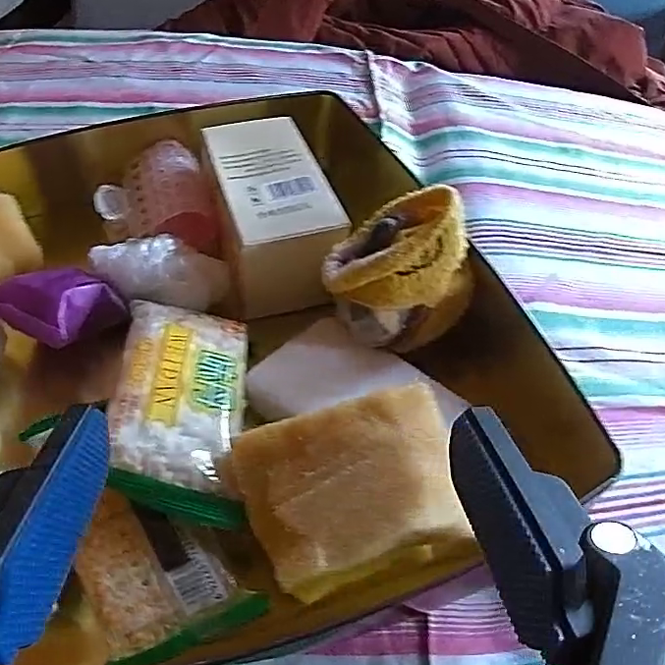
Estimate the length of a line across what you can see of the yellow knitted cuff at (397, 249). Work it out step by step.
True size ~ 6.0 cm
Opposite edges: (327, 258), (467, 241)
Size in the image = sqrt((467 - 327)**2 + (258 - 241)**2) = 141 px
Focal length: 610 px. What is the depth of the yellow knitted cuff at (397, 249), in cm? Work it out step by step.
Depth = focal length * true size / size in the image = 610 * 6.0 / 141 = 26.0 cm
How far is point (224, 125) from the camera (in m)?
0.33
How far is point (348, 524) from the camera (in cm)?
17.0
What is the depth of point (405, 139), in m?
0.44
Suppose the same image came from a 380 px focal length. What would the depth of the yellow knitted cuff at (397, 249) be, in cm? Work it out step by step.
Depth = focal length * true size / size in the image = 380 * 6.0 / 141 = 16.2 cm
